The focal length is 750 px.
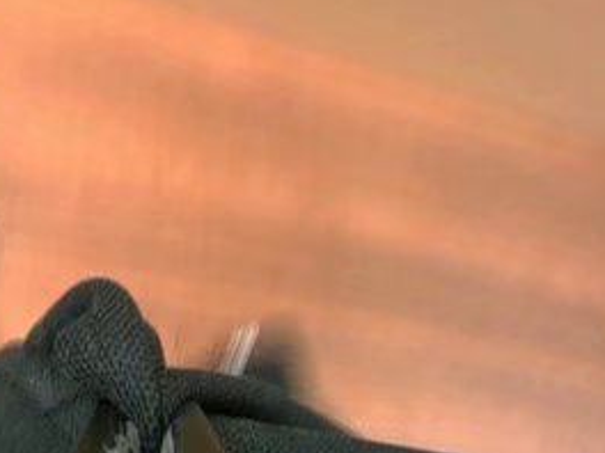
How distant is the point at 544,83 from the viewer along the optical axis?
0.710m

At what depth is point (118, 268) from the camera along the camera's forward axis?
1.547 ft

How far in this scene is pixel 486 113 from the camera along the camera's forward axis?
710 mm

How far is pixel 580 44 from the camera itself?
667 millimetres

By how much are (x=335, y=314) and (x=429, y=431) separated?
0.095m

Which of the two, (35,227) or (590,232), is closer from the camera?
(35,227)

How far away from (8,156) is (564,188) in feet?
1.578

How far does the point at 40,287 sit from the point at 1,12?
0.224 m

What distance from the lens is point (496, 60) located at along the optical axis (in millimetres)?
681

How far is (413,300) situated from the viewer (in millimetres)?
570

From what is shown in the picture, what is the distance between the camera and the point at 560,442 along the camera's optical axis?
56.9cm

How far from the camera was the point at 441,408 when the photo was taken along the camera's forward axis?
1.764 feet

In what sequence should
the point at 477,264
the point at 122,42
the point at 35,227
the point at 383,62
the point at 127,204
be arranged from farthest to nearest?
1. the point at 383,62
2. the point at 477,264
3. the point at 122,42
4. the point at 127,204
5. the point at 35,227

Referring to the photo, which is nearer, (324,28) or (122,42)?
(122,42)

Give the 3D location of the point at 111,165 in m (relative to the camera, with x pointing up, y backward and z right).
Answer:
(0.042, -0.505, -0.134)

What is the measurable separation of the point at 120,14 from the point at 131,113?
0.316 ft

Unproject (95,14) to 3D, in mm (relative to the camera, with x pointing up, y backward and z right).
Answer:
(167, -560, -163)

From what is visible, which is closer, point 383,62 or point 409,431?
point 409,431

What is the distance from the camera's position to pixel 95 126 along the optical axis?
51.2cm

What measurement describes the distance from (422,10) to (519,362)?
28.2 centimetres

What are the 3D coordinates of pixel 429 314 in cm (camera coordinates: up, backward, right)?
(-6.2, -57.1, 8.7)

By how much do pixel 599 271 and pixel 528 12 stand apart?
221 mm

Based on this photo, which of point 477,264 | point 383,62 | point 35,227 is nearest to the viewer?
point 35,227
